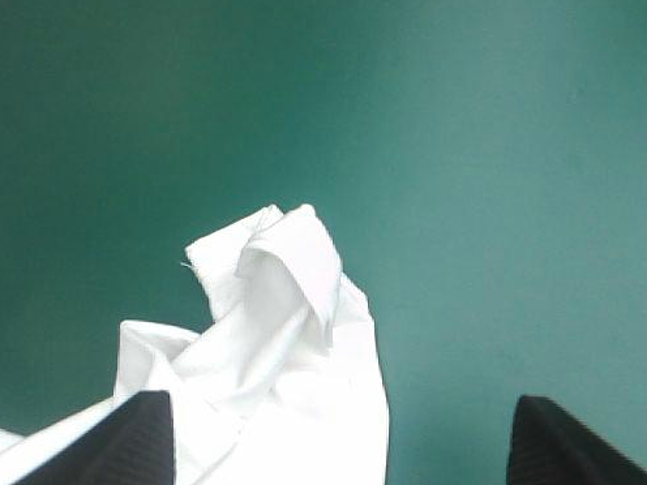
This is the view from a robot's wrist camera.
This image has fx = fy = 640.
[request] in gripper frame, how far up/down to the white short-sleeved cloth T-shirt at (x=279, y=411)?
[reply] Go 11.0 cm down.
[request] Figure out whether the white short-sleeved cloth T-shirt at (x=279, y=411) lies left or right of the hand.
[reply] Should be left.
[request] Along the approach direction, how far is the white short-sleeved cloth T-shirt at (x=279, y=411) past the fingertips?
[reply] About 17.9 cm, forward only.
